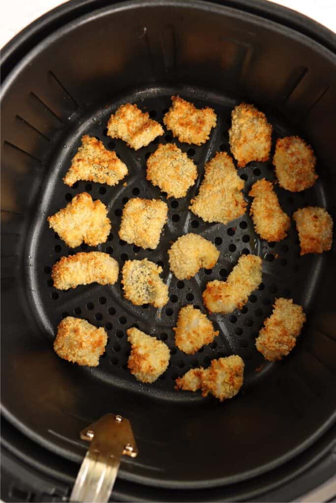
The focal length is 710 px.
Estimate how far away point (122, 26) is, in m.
0.48
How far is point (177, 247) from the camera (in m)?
0.54
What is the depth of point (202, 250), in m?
0.54
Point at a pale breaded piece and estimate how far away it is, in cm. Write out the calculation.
Location: (219, 191)
Edges: (216, 221), (225, 152)
Size in pixels = √((225 - 216)² + (221 - 152)²) = 70 px
True size ≈ 5.3 cm
Distance = focal length × true size / size in pixels = 710 × 5.3 / 70 = 53.8 cm
